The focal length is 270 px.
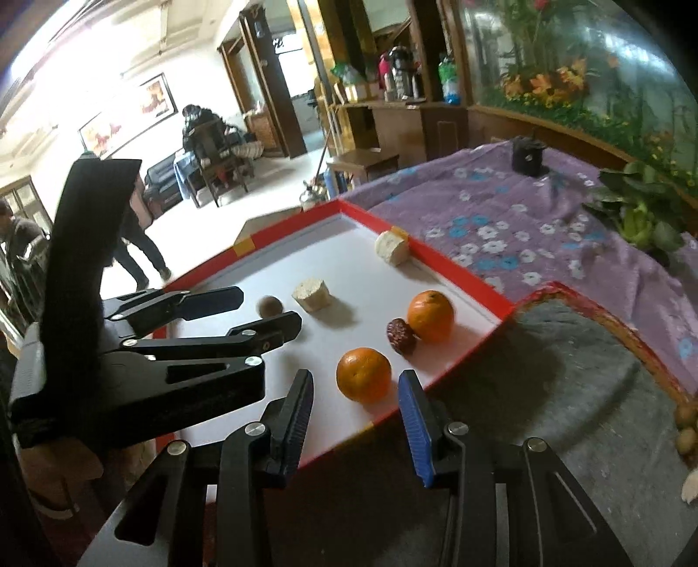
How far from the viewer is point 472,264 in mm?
240

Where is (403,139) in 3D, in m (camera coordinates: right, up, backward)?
(0.306, 1.004, -1.335)

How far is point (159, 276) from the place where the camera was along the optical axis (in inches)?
77.90

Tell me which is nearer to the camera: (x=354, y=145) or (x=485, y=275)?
(x=485, y=275)

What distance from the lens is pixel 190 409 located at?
8.0 centimetres

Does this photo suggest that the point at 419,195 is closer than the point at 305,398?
No

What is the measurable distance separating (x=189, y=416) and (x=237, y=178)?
3510mm

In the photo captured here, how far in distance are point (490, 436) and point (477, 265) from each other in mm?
162

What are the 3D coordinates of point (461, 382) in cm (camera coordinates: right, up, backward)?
(7.3, -4.8, -16.3)

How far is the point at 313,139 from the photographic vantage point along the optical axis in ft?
11.070

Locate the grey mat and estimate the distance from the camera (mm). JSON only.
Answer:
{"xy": [566, 392], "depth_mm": 136}

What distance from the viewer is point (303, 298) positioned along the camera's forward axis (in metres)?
0.211

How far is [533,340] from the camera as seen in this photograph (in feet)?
0.555

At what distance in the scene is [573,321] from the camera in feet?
0.539

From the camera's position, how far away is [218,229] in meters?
2.228

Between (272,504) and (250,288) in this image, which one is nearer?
(272,504)

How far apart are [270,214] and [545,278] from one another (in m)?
1.031

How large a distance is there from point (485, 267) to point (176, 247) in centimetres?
281.1
